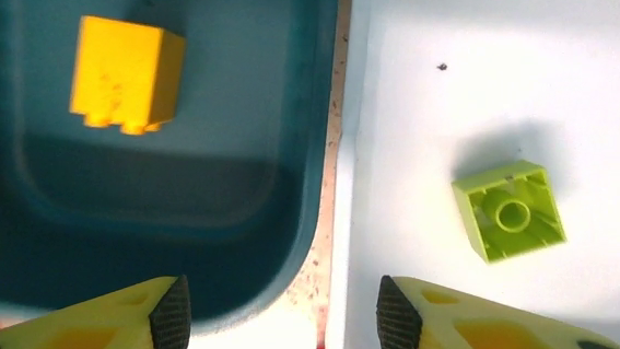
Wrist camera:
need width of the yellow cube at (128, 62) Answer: 0.043 m
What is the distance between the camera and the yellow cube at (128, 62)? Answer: 0.166 m
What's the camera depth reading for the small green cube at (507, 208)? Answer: 0.173 m
